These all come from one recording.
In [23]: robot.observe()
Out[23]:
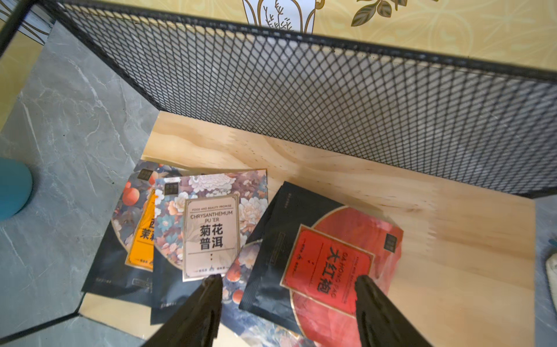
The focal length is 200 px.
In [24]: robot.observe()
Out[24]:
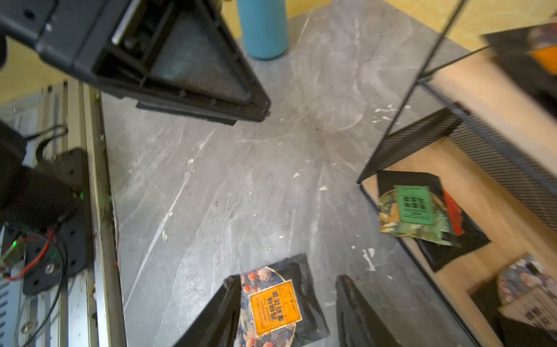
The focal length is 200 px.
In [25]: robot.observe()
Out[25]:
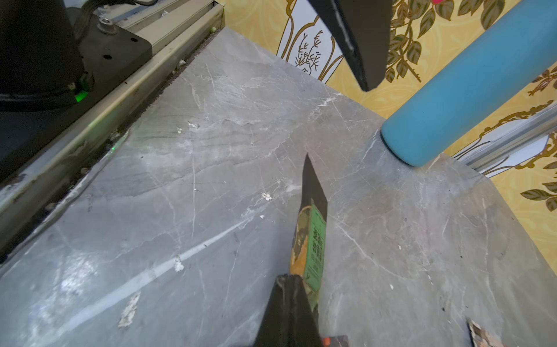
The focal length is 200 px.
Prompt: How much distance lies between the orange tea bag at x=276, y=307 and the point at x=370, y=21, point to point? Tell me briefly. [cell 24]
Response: My estimate is 595mm.

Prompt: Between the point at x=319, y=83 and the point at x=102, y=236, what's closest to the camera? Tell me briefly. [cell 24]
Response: The point at x=102, y=236 is nearer.

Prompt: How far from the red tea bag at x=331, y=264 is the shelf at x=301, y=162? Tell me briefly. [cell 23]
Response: approx 68mm

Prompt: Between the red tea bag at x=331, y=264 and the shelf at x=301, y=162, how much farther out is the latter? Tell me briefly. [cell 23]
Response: It's 23mm farther away.

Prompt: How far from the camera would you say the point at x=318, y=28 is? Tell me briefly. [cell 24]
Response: I'd say 474mm.

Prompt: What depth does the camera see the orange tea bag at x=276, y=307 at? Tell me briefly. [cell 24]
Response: It's 214mm away.

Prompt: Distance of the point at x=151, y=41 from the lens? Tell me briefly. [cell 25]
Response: Depth: 214mm.

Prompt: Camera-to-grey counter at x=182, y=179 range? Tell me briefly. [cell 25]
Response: I'd estimate 156mm.

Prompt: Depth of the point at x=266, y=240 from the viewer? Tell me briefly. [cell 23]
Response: The depth is 131mm.

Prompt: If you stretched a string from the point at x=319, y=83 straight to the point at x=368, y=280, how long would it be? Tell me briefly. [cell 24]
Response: I'd say 325mm.

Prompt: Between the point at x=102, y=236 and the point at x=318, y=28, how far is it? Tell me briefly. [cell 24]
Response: Roughly 564mm in a straight line.

